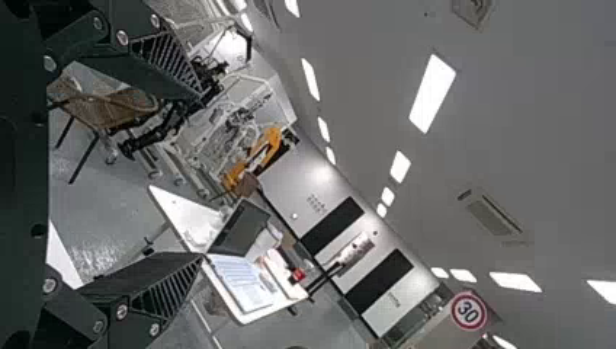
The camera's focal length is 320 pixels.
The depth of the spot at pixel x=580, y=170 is 2.3 m.
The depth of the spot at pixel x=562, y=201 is 2.7 m.
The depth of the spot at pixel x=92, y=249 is 1.9 m.
